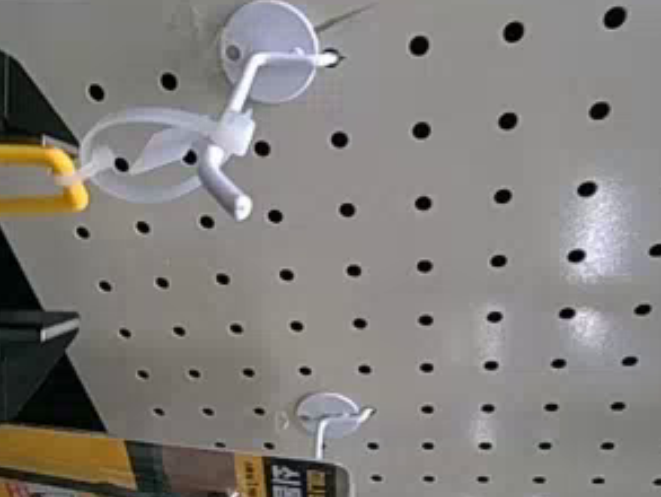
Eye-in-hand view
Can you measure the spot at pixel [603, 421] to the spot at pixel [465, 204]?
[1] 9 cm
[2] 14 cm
[2]
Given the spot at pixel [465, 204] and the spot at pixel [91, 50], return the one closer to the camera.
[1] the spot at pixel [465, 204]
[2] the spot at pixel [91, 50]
[2]
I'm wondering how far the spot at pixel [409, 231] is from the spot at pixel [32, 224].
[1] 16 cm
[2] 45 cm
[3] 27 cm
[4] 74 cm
[1]
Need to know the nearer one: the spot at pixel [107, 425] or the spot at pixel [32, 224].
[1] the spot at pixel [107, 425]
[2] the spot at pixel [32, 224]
[2]
